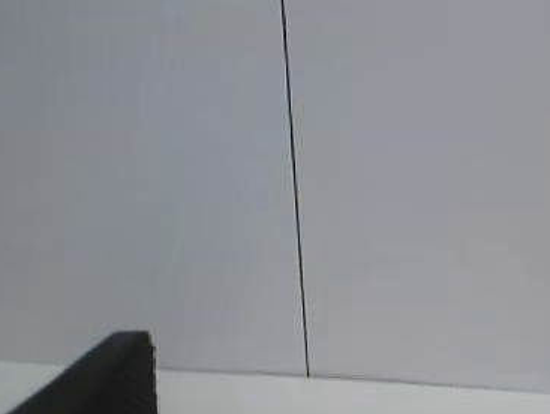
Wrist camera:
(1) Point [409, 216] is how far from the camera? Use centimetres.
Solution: Somewhere near 64.9 centimetres.
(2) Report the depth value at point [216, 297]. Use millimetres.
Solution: That's 731 millimetres.
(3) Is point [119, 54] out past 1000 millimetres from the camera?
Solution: No
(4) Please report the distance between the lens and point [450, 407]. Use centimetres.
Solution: About 73.5 centimetres.
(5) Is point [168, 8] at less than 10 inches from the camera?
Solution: No
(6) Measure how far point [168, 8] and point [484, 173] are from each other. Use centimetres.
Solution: 28.3 centimetres
